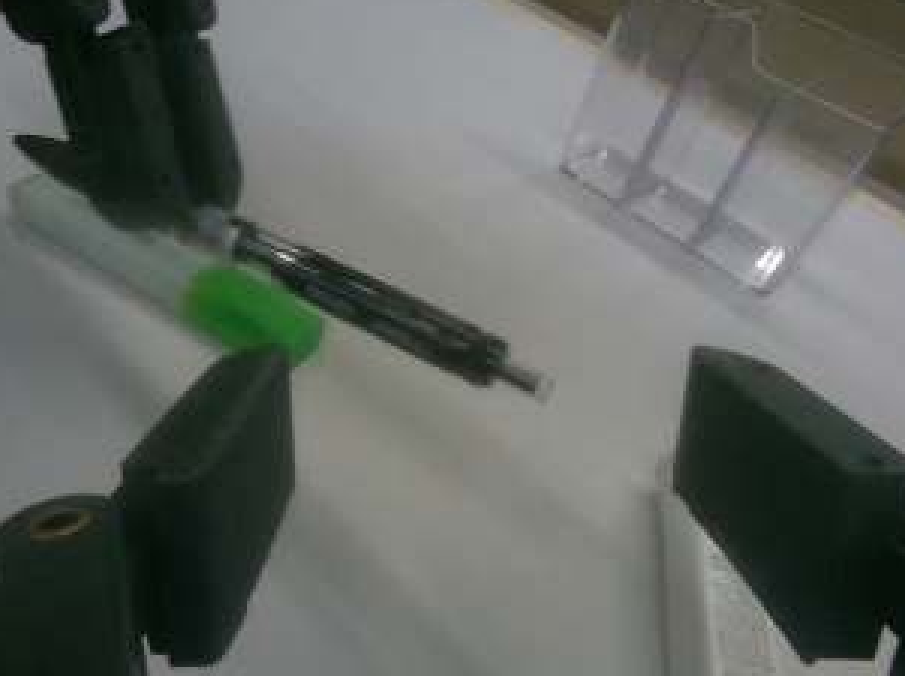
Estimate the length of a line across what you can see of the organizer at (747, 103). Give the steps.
True size ~ 12.4 cm
Edges: (603, 59), (853, 184)
Size in the image = sqrt((853 - 603)**2 + (184 - 59)**2) = 280 px
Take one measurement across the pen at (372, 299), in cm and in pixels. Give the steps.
True size ~ 1.0 cm
Edges: (360, 327), (380, 284)
Size in the image = sqrt((380 - 360)**2 + (327 - 284)**2) = 47 px
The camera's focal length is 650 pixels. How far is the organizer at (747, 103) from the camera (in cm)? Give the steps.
Depth = focal length * true size / size in the image = 650 * 12.4 / 280 = 28.8 cm
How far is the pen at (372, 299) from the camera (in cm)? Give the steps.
Depth = focal length * true size / size in the image = 650 * 1.0 / 47 = 13.8 cm
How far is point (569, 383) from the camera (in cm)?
23.6
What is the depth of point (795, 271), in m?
0.33
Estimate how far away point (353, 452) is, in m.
0.19
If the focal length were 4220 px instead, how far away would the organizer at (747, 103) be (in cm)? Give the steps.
Depth = focal length * true size / size in the image = 4220 * 12.4 / 280 = 186.9 cm
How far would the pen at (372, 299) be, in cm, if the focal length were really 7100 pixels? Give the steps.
Depth = focal length * true size / size in the image = 7100 * 1.0 / 47 = 151.1 cm
